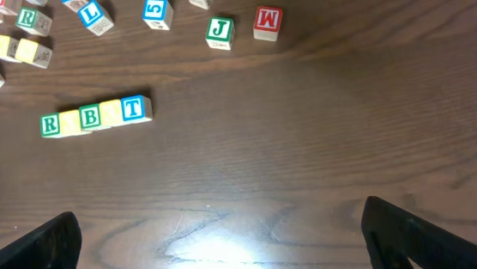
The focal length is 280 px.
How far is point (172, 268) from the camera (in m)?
0.37
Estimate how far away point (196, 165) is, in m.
0.37
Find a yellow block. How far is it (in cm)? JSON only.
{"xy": [27, 50], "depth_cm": 39.0}
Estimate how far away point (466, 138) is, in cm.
32.4
